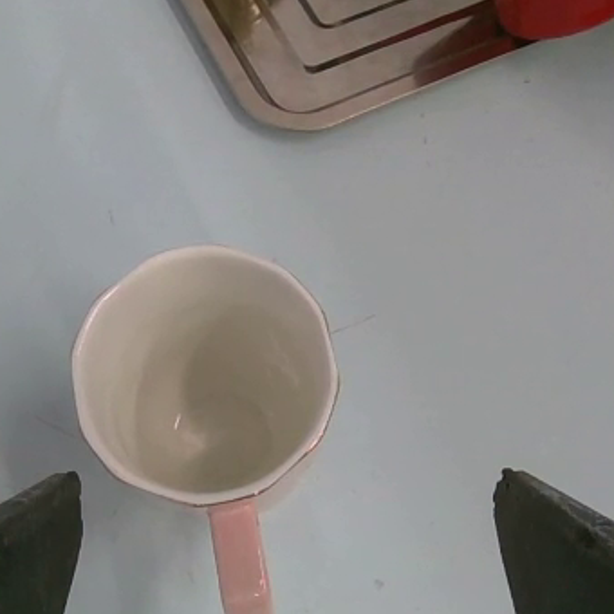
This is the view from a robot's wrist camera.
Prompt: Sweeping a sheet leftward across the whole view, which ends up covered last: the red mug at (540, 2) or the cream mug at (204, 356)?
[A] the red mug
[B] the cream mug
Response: B

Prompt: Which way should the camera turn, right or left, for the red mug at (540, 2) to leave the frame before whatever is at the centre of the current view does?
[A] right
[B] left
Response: B

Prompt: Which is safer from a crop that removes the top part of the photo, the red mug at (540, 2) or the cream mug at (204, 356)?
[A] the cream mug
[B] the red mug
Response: A

